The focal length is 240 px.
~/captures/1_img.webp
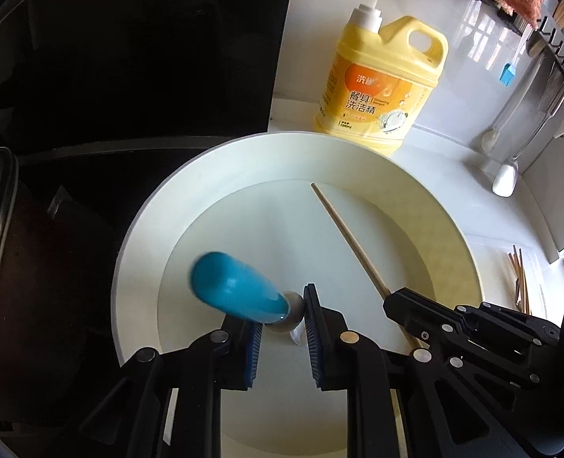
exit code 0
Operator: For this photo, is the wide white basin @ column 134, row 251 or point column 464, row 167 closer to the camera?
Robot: wide white basin @ column 134, row 251
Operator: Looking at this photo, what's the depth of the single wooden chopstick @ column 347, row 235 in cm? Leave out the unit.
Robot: 21.7
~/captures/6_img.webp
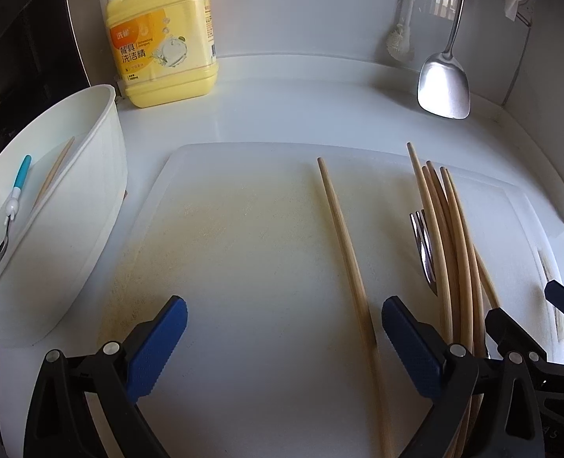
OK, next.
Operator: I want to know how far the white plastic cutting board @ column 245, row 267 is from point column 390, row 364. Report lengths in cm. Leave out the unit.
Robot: 9.3
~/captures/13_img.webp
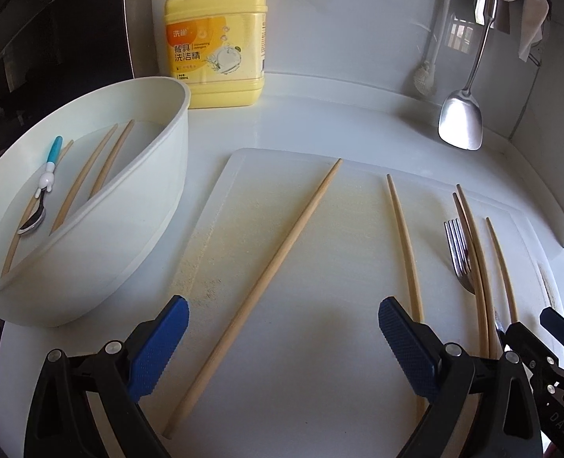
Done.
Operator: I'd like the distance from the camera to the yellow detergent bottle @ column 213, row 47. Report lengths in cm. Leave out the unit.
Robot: 23.4
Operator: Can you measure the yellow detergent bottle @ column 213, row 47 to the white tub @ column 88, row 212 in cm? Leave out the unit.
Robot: 27.4
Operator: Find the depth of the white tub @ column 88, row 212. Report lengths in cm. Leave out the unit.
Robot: 7.7
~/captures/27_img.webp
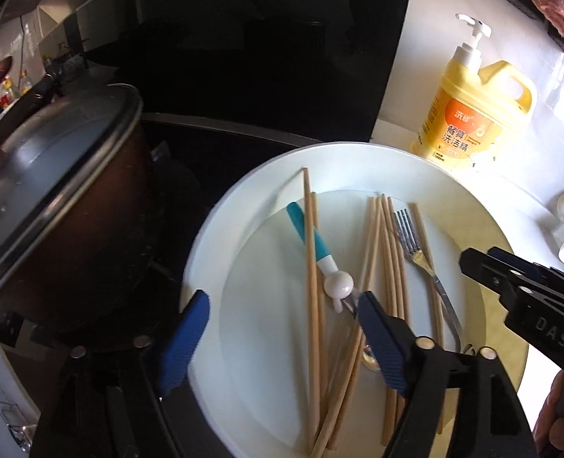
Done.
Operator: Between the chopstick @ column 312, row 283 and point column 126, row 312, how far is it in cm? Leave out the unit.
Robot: 13.9
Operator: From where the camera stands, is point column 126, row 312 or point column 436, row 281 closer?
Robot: point column 126, row 312
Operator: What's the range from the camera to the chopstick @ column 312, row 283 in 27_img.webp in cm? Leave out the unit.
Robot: 16.5
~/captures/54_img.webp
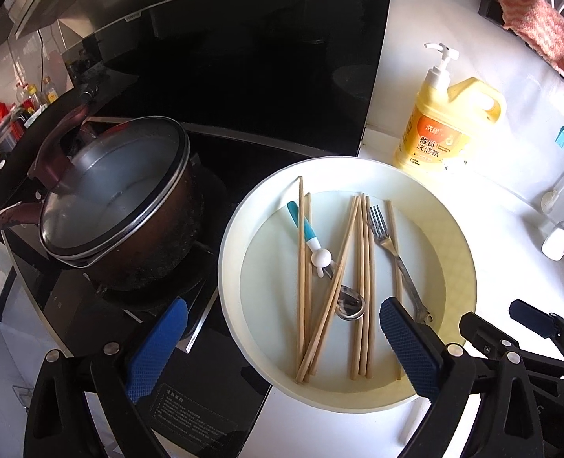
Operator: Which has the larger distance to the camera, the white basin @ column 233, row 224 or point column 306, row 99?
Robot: point column 306, row 99
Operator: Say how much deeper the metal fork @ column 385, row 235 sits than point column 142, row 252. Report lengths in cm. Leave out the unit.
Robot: 11.4
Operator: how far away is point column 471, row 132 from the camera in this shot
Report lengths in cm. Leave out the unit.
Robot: 23.9
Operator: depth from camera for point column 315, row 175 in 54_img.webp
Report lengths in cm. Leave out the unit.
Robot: 30.6
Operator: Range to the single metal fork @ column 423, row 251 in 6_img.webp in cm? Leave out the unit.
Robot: 12.2
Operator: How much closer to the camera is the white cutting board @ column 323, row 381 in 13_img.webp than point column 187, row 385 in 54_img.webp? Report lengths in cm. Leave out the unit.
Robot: 12.0
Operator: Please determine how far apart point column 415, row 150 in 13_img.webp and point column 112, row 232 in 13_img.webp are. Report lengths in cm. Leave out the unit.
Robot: 33.0
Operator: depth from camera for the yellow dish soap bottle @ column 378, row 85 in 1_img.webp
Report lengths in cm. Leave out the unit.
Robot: 22.3
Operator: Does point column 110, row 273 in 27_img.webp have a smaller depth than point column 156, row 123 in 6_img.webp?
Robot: yes
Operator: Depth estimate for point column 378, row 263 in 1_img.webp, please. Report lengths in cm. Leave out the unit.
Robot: 21.7
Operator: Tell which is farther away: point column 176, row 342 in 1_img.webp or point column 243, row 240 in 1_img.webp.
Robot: point column 243, row 240 in 1_img.webp
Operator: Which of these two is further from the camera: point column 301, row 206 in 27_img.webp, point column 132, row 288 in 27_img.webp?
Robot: point column 301, row 206 in 27_img.webp
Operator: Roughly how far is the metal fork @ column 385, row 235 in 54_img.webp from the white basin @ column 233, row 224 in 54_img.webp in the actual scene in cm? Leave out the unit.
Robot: 19.1
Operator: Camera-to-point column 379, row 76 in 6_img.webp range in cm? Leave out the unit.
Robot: 29.7
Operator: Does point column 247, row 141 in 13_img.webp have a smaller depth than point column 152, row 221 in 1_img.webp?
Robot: no
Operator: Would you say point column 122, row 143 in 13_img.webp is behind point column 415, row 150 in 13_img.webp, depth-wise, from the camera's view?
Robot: no
